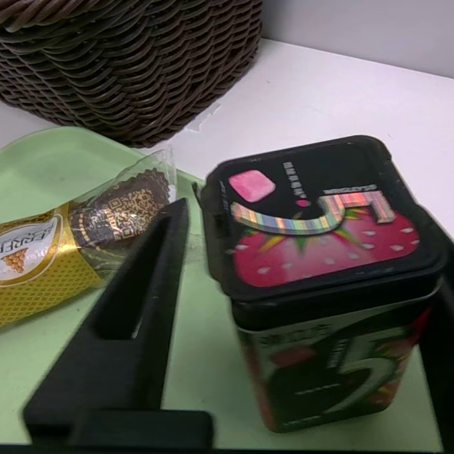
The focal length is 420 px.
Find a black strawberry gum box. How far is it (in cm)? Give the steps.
Location: (323, 239)
Endpoints: (231, 302), (446, 254)
Size in the image = √((446 - 231)² + (302 - 254)²) = 220 px
True size ≈ 4.1 cm
Depth = focal length × true size / size in the image = 420 × 4.1 / 220 = 7.8 cm
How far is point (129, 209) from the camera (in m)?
0.16
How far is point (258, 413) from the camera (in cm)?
14.0
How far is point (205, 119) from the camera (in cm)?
26.6
